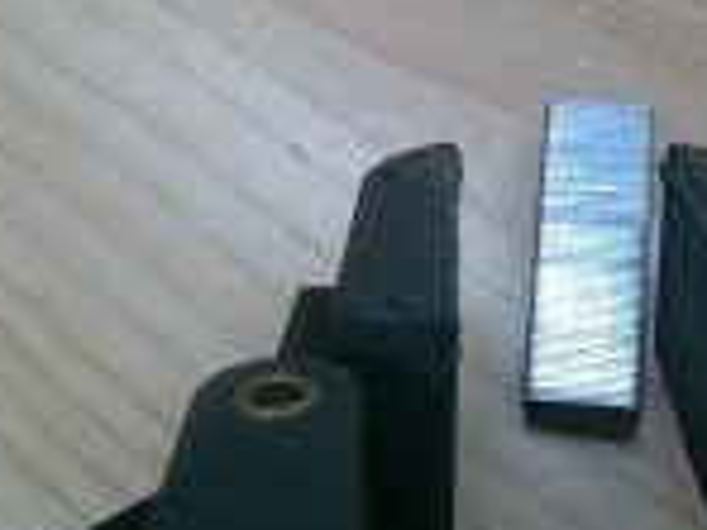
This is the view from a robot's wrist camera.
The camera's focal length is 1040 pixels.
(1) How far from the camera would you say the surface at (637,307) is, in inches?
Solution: 4.3 inches.
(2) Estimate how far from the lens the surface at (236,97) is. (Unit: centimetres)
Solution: 13.7 centimetres.
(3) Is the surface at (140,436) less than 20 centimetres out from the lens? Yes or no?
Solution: Yes.
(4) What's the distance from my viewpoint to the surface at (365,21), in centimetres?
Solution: 13.8 centimetres.
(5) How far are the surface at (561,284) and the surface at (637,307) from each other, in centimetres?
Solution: 0.9 centimetres.
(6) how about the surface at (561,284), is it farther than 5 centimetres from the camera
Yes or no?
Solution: Yes.
